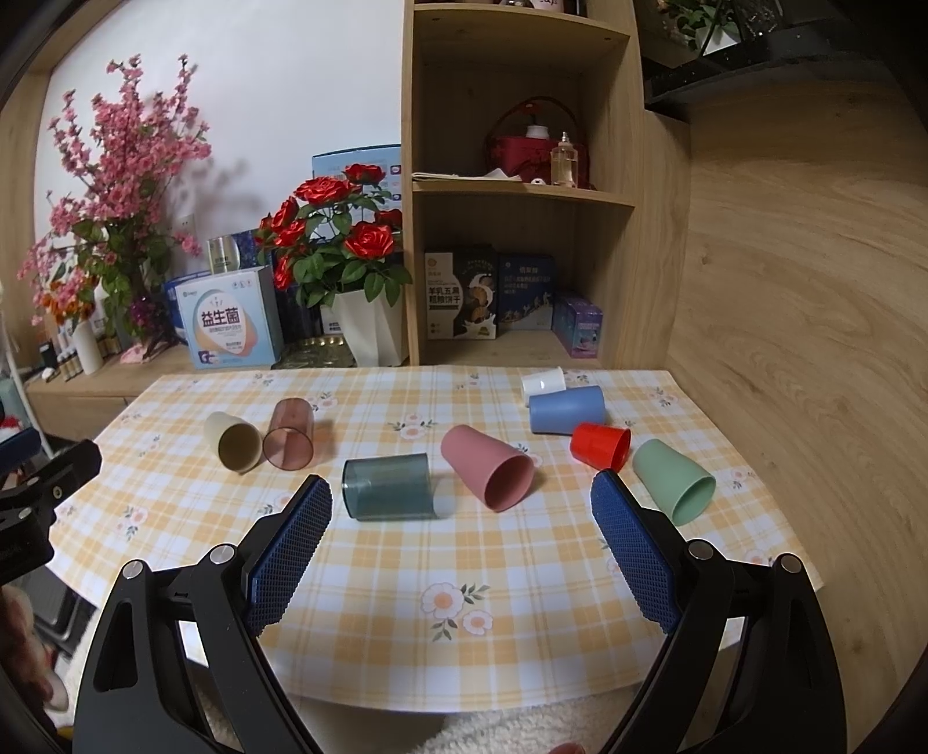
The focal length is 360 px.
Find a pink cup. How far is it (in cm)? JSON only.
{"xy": [491, 467], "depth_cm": 35.8}
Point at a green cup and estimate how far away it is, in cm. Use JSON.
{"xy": [681, 488], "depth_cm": 32.3}
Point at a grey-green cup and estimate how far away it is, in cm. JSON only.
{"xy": [391, 488], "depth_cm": 34.6}
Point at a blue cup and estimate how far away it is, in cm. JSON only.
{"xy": [562, 412], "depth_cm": 48.3}
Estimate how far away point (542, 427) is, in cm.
49.9
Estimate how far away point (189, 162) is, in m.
0.750
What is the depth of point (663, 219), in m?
0.558
